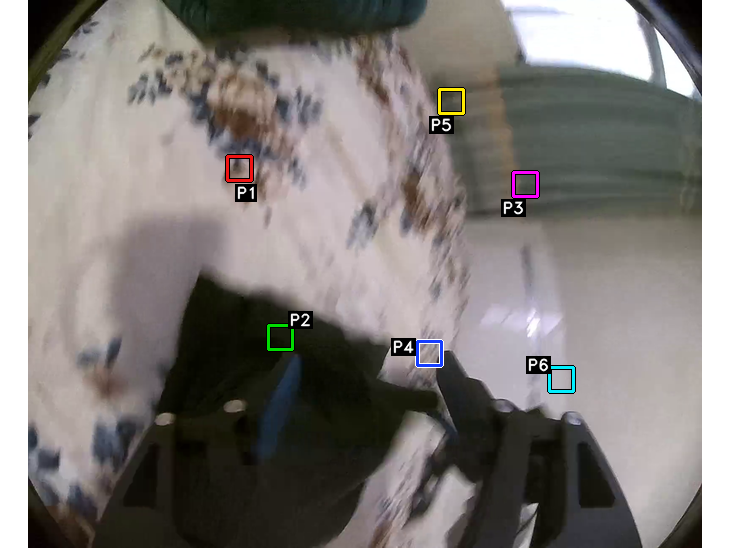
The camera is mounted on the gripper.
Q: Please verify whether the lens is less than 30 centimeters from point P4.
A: No
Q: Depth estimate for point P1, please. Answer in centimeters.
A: 18.7 centimeters
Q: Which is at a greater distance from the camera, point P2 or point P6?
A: Point P6
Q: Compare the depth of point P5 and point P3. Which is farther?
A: Point P3
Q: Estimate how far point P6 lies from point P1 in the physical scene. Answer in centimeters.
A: 115.7 centimeters
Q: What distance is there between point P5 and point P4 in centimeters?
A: 110.9 centimeters
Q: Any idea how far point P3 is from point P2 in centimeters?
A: 147.4 centimeters
